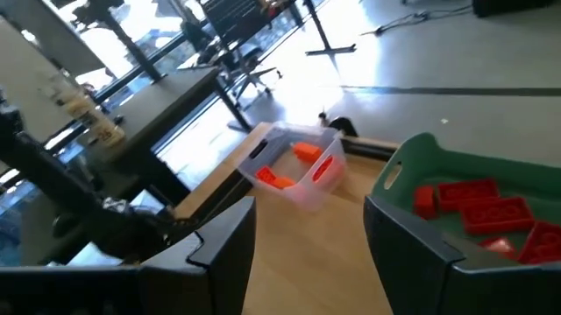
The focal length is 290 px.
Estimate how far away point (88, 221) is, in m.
0.45
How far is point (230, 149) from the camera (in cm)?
273.2
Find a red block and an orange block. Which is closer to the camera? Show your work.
Red block: at (497, 215), depth ≈ 32.6 cm
Orange block: at (308, 152), depth ≈ 57.1 cm
Compare the depths: 32.6 < 57.1
Answer: red block
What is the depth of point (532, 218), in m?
0.30
